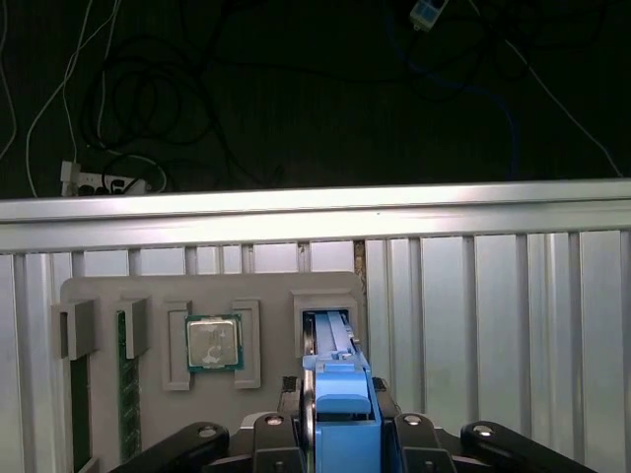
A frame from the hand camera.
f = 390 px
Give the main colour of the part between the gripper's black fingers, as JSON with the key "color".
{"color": "blue"}
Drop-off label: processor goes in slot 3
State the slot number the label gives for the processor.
Slot 3
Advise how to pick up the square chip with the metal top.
Gently, by its edges
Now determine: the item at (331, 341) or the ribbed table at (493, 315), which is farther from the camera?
the ribbed table
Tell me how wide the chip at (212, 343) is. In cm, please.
3.6 centimetres
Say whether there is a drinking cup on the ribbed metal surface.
No, there is no cup on it.
